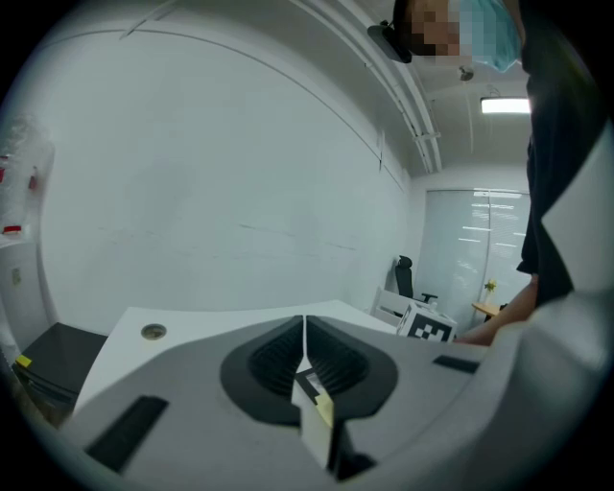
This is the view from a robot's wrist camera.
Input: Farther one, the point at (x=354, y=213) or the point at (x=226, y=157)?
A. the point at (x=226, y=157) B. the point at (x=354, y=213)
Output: B
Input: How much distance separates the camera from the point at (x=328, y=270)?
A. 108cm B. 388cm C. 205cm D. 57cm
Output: A
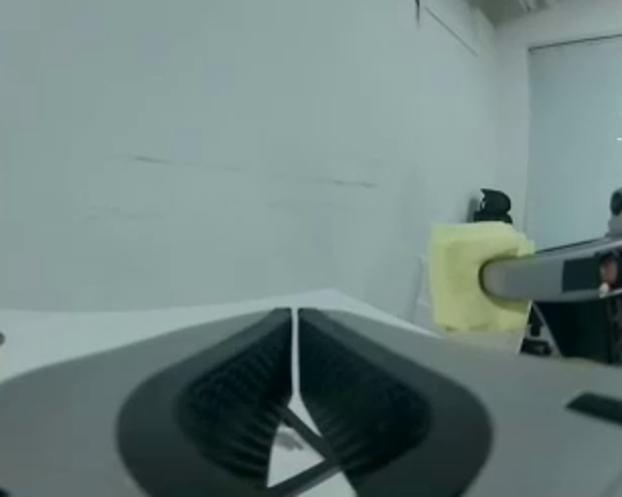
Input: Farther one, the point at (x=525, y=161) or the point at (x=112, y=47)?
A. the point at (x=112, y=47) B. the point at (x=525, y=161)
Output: B
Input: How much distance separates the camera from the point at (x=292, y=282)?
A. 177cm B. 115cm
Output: B
